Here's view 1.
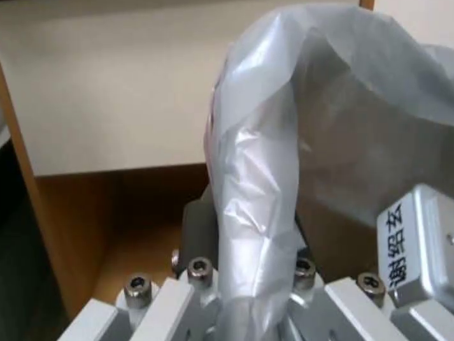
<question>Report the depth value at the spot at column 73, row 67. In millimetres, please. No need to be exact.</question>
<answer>Close to 306mm.</answer>
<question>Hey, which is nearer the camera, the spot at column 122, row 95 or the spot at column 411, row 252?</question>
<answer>I'd say the spot at column 411, row 252.</answer>
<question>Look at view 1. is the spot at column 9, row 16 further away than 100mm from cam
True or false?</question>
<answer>True.</answer>
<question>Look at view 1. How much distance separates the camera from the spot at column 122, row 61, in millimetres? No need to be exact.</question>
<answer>It's 307mm away.</answer>
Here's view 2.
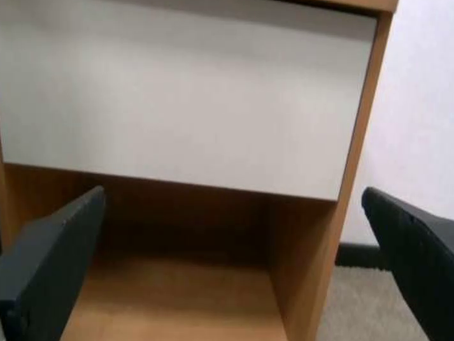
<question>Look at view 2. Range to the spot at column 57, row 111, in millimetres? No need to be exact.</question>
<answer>About 292mm from the camera.</answer>
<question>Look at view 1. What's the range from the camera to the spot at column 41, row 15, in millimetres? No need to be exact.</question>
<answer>That's 286mm.</answer>
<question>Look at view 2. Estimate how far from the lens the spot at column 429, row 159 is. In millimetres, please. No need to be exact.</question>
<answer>Somewhere near 730mm.</answer>
